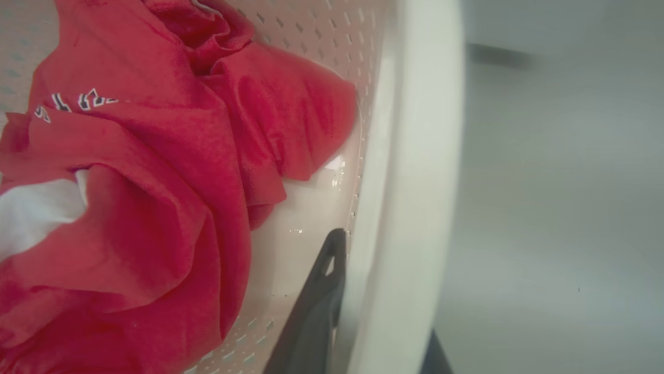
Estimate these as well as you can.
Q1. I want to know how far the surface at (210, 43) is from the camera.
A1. 158 millimeters

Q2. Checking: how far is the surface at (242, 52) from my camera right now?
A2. 157 millimeters

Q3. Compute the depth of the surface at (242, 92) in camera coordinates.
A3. 151 millimeters

